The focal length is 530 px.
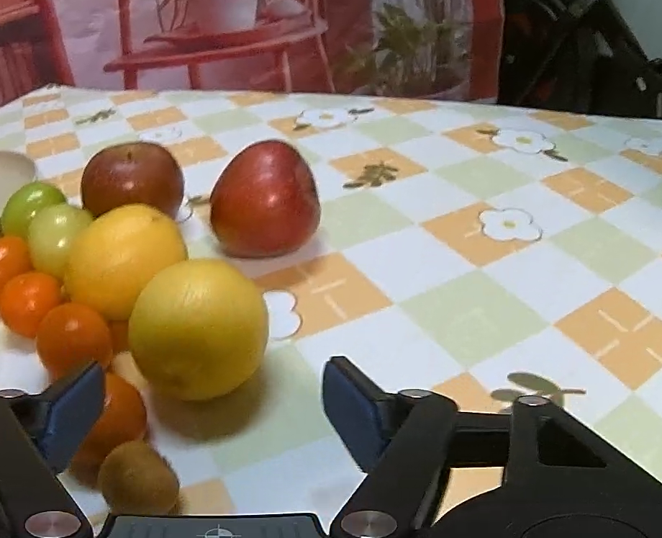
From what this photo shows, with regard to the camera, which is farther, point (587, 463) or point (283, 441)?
point (283, 441)

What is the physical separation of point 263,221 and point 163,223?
50mm

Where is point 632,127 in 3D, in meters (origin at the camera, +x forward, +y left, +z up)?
(0.464, -0.310, 0.132)

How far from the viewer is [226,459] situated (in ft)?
0.634

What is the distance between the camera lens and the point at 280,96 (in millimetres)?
549

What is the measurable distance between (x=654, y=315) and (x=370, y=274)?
159mm

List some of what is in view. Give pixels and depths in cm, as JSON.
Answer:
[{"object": "orange", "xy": [198, 328], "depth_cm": 19.0}]

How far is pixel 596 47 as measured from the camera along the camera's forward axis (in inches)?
44.01

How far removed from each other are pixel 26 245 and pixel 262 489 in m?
0.196

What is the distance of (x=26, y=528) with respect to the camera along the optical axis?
51 mm

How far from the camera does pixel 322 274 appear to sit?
0.950ft

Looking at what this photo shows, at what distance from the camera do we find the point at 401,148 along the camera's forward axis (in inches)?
16.68

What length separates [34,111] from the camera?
57.2 cm

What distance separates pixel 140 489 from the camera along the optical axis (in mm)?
141

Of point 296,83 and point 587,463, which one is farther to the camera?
point 296,83

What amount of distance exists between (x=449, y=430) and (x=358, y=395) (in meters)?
0.026

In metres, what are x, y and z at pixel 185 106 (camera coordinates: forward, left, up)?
(0.532, 0.149, 0.171)

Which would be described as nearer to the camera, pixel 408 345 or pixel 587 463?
pixel 587 463
